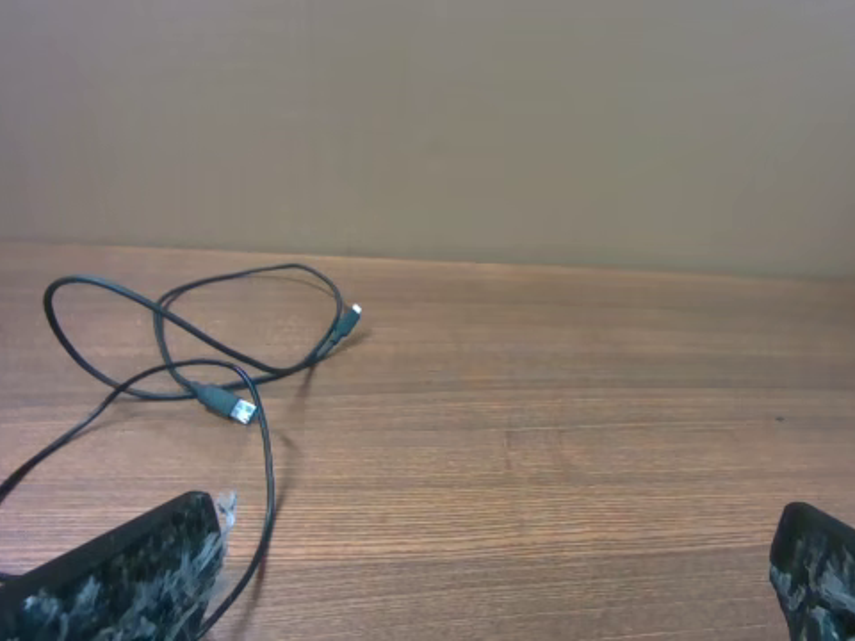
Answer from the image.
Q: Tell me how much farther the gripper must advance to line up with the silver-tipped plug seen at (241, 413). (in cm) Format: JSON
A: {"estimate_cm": 23.5}
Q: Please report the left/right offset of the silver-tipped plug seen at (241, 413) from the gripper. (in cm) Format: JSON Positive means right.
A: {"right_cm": -16.9}
